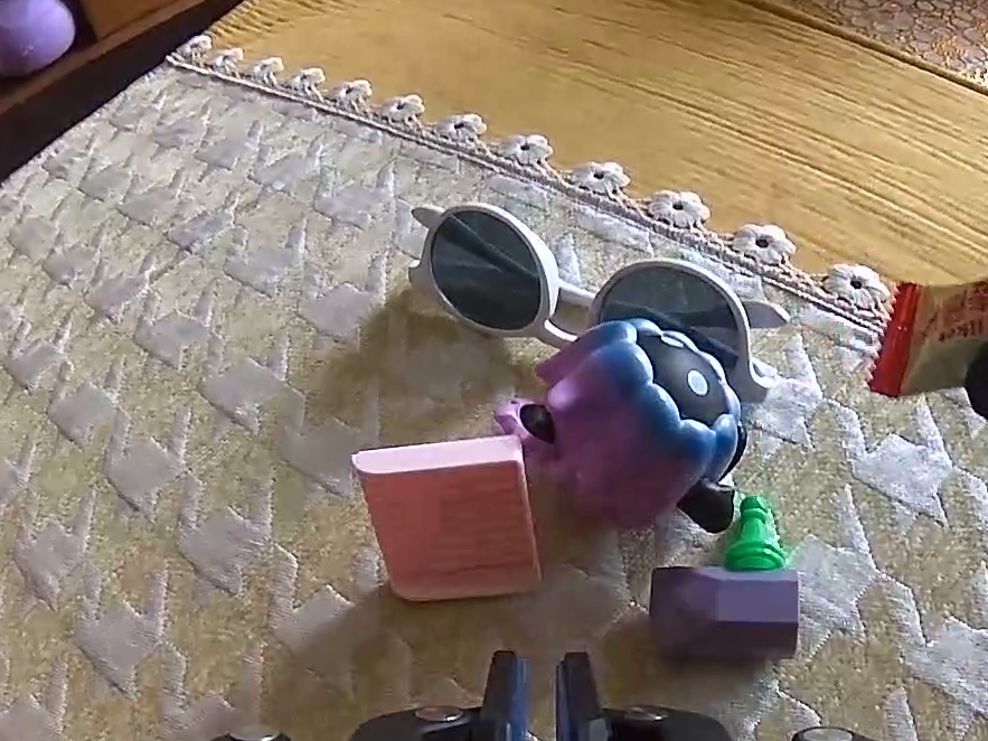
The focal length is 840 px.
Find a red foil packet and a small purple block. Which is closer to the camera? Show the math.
Red foil packet: at (935, 329), depth ≈ 15.4 cm
Small purple block: at (705, 612), depth ≈ 19.1 cm
Depths: 15.4 < 19.1
Closer: red foil packet
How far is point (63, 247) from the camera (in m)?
0.324
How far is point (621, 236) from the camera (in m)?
0.284
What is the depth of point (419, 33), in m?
0.385
